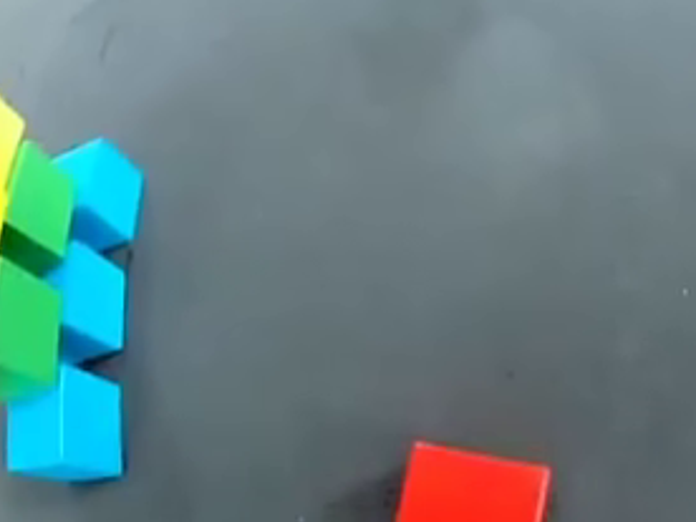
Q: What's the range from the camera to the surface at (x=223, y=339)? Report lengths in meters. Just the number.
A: 0.165
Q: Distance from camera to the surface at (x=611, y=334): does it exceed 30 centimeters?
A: No
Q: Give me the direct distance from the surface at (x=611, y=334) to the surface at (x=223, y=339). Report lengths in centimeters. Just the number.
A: 11.7
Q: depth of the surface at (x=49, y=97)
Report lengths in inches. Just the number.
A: 10.6
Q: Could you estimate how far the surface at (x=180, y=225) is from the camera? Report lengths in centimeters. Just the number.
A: 19.0
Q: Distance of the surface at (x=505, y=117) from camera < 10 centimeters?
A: No
